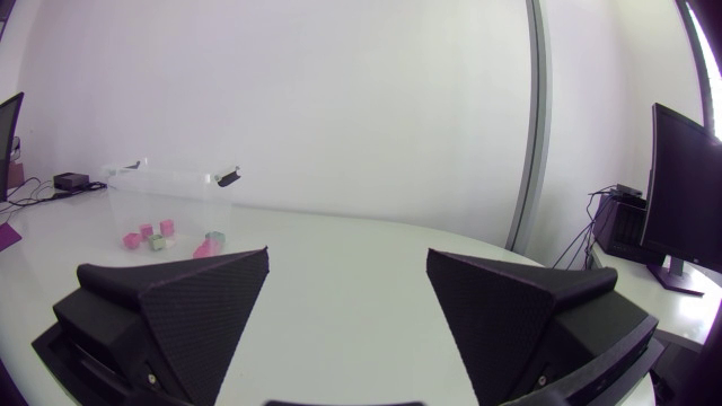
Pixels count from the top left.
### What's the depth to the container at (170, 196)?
354 millimeters

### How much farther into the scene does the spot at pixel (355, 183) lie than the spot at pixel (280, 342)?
534 millimeters

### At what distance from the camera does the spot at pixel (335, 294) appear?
395 millimeters

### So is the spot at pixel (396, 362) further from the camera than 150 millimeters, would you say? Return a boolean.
true

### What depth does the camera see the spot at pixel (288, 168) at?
786 millimeters

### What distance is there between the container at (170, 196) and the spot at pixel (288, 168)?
452 millimeters

